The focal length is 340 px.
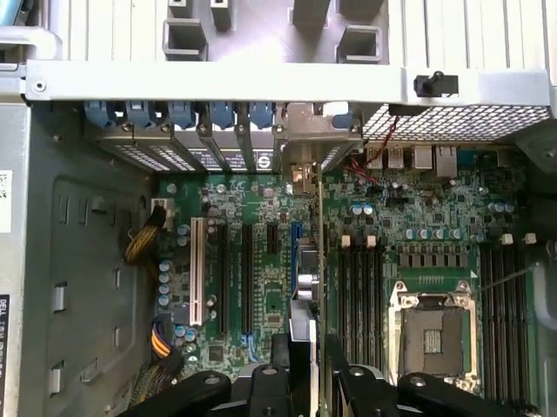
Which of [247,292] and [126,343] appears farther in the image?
[247,292]

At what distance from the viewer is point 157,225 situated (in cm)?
22.6

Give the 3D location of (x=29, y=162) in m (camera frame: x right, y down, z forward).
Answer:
(-0.105, -0.021, 0.143)

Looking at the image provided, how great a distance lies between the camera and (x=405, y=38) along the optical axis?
1.086ft

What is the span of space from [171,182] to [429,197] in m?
0.222

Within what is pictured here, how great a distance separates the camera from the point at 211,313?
283 mm

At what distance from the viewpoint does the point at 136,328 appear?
257 mm

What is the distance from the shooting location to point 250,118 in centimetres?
17.4

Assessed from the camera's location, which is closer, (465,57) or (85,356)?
(85,356)

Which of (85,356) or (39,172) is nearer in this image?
(39,172)

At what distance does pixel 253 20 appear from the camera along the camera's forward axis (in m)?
0.318

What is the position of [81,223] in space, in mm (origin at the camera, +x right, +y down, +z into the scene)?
(-106, 6, 184)

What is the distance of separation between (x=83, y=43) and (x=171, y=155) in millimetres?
186

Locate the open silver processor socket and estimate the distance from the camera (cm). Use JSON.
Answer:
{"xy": [433, 334], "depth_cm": 28.8}

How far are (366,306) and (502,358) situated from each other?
126mm

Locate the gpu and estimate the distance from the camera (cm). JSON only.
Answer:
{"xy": [304, 321], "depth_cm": 12.8}

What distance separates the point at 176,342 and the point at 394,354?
180mm

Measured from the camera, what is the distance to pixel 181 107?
167 mm

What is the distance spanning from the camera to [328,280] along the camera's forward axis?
0.946ft
